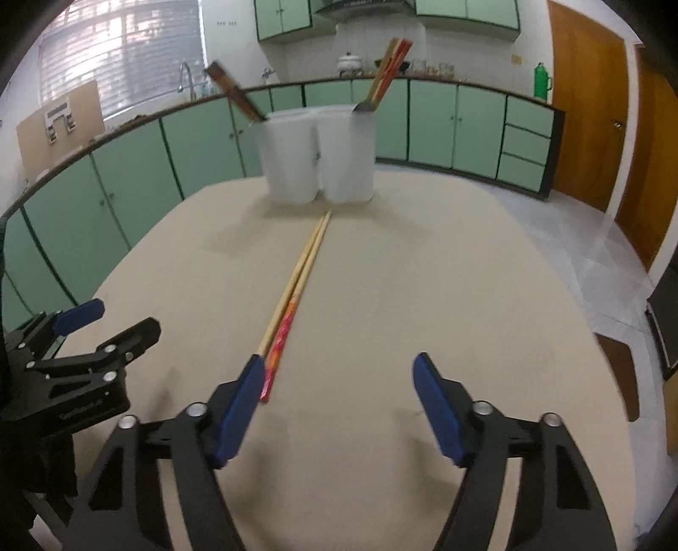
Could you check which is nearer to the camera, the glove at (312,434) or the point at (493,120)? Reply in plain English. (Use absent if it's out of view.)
absent
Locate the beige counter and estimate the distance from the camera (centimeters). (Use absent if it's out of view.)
(424,276), 22.1 cm
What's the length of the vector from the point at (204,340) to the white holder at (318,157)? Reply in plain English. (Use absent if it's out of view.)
The real-world distance between the point at (204,340) and the white holder at (318,157) is approximately 24.5 cm.
